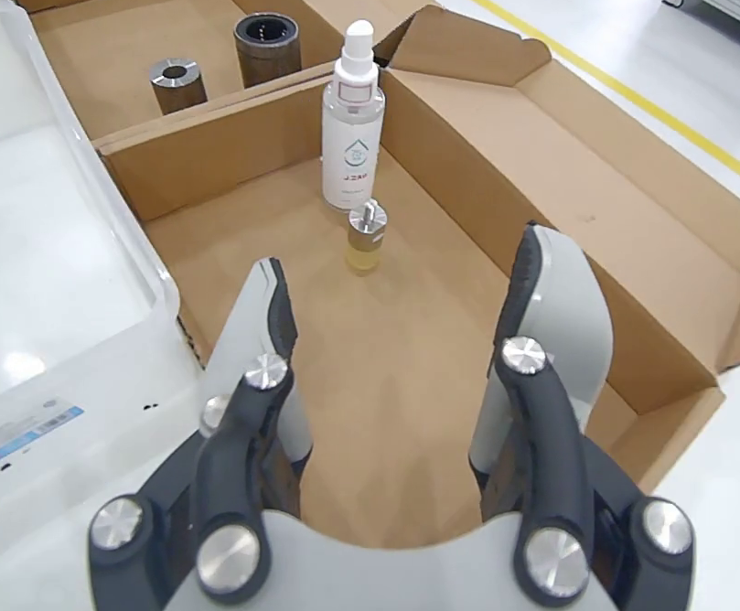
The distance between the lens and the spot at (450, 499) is 26 cm.
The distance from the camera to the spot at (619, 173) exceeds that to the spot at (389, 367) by 12 cm.
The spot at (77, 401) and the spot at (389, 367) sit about 16 cm from each other.
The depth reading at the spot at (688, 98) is 166 cm.
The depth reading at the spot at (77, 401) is 21 cm.
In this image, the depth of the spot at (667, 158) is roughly 40 cm.
